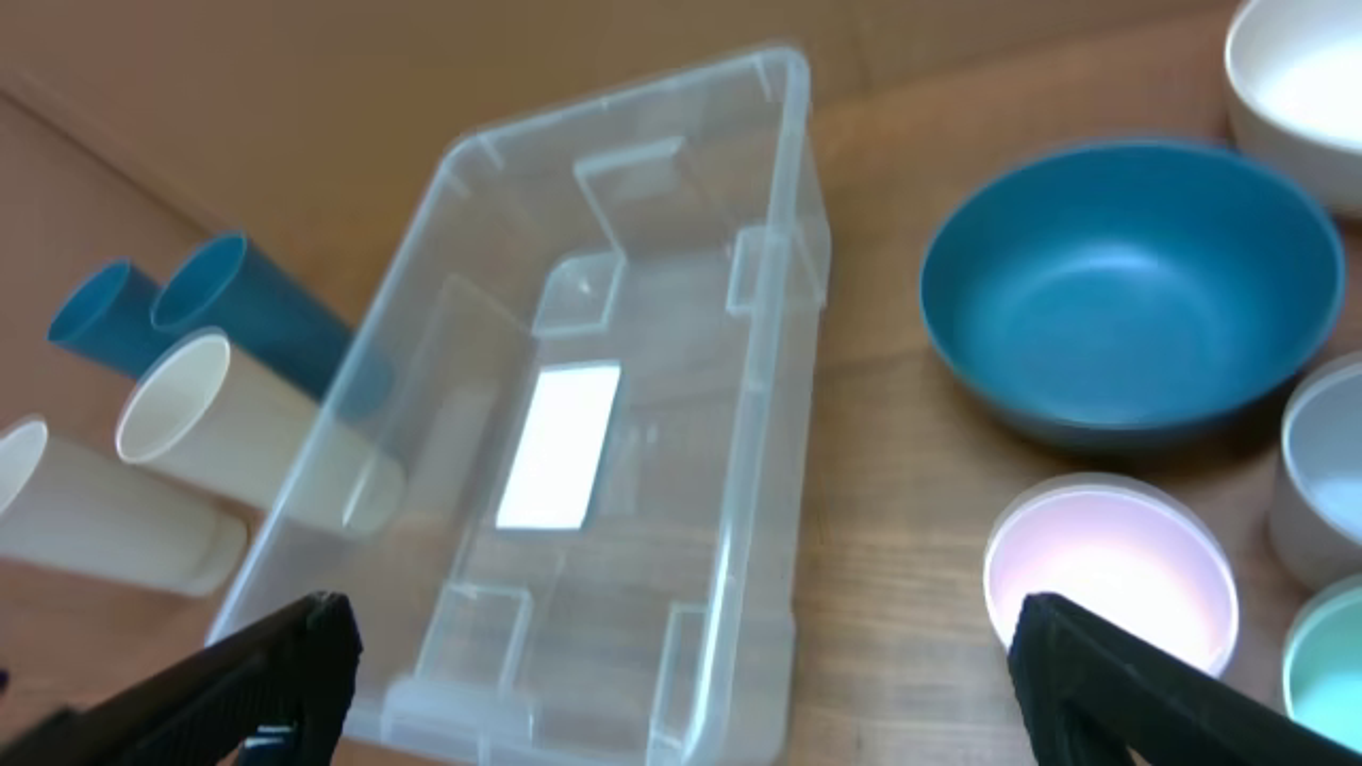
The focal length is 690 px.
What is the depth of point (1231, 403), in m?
0.27
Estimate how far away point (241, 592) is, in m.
0.35
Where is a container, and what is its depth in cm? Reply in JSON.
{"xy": [579, 628], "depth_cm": 40.7}
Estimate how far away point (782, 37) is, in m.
0.54
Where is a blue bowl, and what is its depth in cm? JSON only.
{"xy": [1133, 296], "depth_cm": 37.3}
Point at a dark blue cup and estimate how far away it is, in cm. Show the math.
Location: (101, 328)
Edges: (92, 359), (150, 277)
Size in pixels = √((150 − 92)² + (359 − 277)²) = 100 px
Actual size ≈ 8.1 cm
Distance from the camera = focal length × actual size ÷ size in pixels = 690 × 8.1 ÷ 100 = 55.9 cm
